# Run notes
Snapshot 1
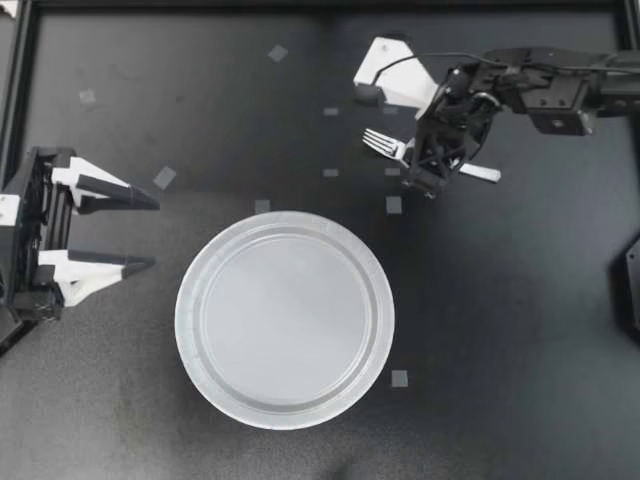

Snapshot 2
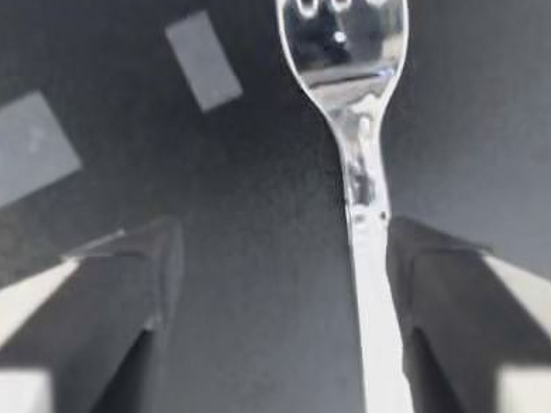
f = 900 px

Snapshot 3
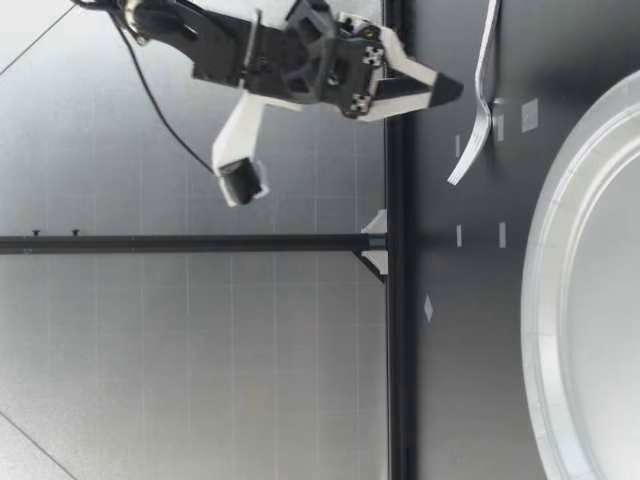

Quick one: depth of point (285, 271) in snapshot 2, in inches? 8.4 inches
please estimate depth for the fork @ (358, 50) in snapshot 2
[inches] 7.6 inches
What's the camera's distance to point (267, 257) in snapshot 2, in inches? 8.3 inches
